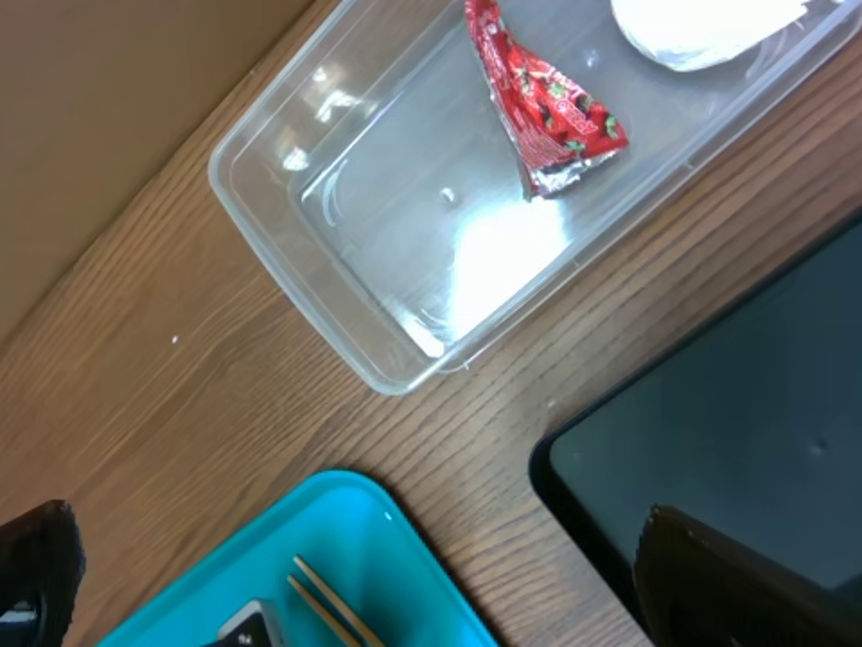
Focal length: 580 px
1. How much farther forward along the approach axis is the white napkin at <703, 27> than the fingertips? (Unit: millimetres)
294mm
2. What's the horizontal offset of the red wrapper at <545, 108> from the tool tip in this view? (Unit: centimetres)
11.7cm to the right
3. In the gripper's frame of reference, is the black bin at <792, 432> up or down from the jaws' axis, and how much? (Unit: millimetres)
127mm down
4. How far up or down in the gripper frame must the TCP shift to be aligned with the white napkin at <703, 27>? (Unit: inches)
3.4in up
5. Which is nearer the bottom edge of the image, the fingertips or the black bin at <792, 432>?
the fingertips
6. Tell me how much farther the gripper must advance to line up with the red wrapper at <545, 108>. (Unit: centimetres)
31.7cm
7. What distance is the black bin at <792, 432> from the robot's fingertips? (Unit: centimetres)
35.3cm
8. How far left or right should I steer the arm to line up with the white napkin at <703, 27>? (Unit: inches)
7.6in to the right
